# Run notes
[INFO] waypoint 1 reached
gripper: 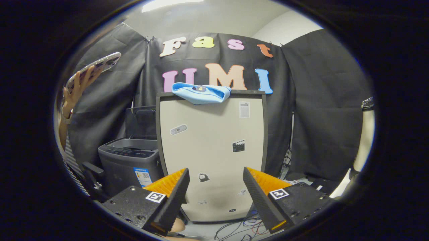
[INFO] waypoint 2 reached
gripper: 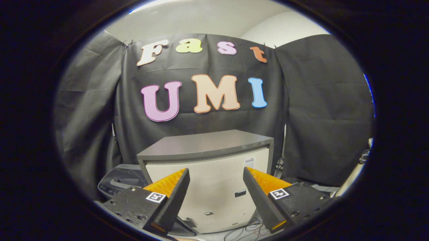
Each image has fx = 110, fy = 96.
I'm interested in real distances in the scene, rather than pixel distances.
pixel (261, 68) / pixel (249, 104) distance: 46 centimeters
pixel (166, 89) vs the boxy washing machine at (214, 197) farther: pixel (166, 89)
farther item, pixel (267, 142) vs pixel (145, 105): pixel (145, 105)
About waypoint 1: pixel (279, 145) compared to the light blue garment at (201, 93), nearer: the light blue garment at (201, 93)
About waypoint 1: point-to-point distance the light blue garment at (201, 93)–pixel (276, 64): 111 centimeters
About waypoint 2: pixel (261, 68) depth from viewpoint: 83 centimeters
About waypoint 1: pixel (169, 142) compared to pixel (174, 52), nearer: pixel (169, 142)
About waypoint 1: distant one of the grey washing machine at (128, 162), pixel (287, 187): the grey washing machine at (128, 162)
